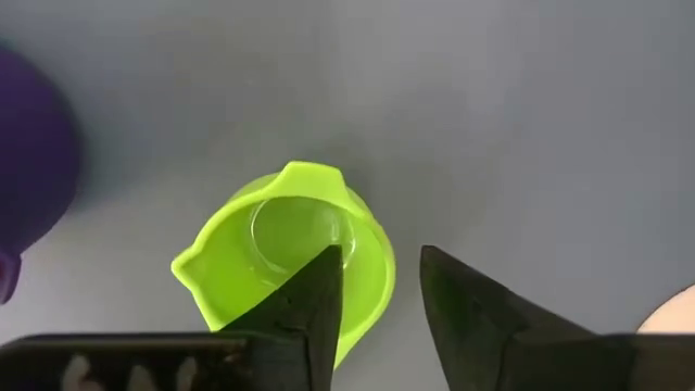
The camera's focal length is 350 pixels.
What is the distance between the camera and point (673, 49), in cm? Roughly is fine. 13 centimetres
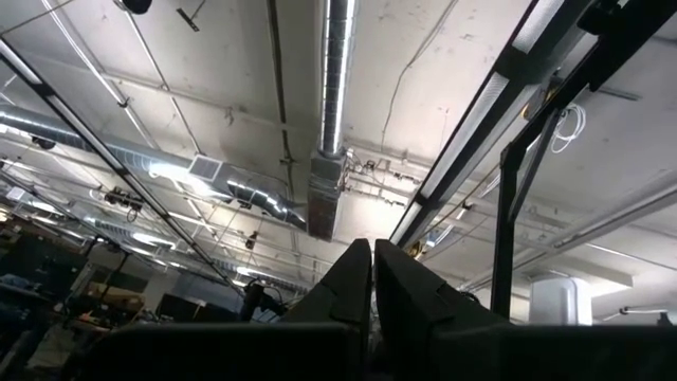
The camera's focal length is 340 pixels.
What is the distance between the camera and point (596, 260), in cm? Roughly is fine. 340 centimetres
